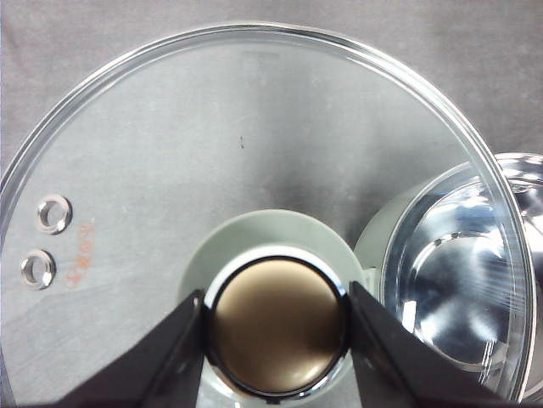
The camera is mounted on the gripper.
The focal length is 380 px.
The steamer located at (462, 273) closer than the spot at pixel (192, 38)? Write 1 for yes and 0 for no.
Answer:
0
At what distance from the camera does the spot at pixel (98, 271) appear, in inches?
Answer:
approximately 17.2 inches
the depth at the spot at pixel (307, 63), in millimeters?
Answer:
approximately 496 millimeters
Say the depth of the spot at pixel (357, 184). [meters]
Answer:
approximately 0.461 meters
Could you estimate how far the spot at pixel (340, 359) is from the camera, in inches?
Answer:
approximately 4.4 inches
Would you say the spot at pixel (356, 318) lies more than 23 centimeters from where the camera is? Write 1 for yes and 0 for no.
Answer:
0
